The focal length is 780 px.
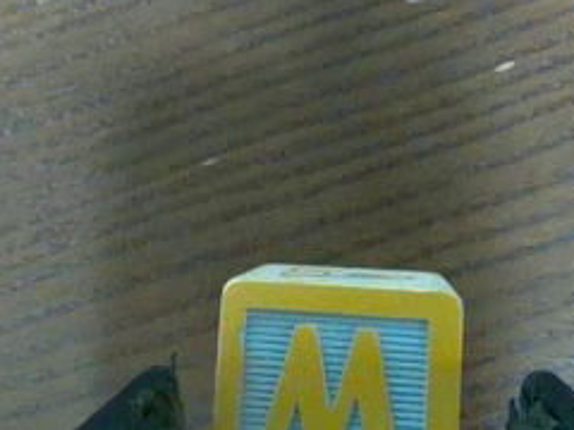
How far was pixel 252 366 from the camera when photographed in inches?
3.70

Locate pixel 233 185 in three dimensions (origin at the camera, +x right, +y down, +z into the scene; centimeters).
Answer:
(-0.8, -0.5, 12.8)

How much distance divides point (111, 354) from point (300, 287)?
4.9 centimetres

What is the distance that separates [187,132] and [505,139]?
0.052 meters

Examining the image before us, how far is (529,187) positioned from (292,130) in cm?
3.9

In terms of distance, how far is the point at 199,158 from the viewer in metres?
0.128

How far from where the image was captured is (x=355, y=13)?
0.411ft

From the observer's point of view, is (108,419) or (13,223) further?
(13,223)

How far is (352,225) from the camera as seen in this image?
0.411 ft

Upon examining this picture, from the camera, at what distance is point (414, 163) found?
12.4cm

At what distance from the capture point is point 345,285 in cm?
9.3

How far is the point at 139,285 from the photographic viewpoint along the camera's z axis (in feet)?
0.425

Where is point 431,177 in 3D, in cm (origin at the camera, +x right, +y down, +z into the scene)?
(2.3, -0.6, 12.4)

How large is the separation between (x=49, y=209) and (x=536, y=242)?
0.079 meters

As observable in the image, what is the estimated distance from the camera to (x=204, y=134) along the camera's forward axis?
128 millimetres

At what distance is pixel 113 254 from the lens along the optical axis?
0.130m

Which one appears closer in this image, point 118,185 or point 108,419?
point 108,419

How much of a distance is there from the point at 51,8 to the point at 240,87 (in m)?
0.035

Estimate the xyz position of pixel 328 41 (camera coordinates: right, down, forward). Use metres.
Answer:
(0.007, -0.029, 0.126)
